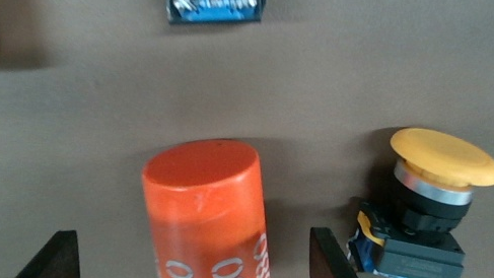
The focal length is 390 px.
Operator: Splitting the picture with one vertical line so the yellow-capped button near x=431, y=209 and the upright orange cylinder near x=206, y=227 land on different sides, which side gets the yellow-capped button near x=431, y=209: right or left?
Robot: right
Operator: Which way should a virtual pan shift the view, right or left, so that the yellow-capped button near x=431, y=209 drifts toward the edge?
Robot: left
